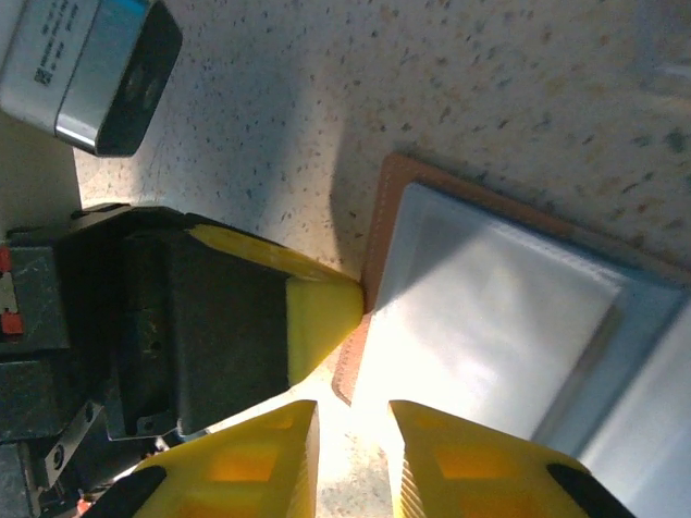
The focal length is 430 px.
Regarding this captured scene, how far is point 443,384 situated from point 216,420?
69mm

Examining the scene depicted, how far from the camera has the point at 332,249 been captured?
0.166m

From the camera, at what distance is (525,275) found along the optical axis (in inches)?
4.05

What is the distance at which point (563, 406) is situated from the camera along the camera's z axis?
0.340 ft

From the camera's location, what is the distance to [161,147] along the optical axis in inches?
9.64

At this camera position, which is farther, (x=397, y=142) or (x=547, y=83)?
(x=397, y=142)

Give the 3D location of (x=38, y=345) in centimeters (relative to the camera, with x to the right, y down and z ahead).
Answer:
(-6.7, 1.9, 9.2)

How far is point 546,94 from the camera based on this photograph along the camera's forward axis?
10.0 cm

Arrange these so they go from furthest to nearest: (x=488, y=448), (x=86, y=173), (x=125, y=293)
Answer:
(x=86, y=173) > (x=125, y=293) > (x=488, y=448)

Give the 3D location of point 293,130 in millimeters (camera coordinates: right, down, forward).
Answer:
(-20, -50, 164)

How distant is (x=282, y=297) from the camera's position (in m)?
0.122

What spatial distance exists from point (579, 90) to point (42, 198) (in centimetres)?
14.9

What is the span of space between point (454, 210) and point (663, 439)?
2.73 inches

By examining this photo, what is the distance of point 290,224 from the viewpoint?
7.08 inches

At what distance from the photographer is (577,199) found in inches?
3.98

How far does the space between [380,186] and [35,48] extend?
9.7 cm

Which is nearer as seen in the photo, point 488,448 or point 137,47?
point 488,448

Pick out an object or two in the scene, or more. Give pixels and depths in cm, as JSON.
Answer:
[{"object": "pockets", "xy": [486, 324], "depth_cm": 11.3}]
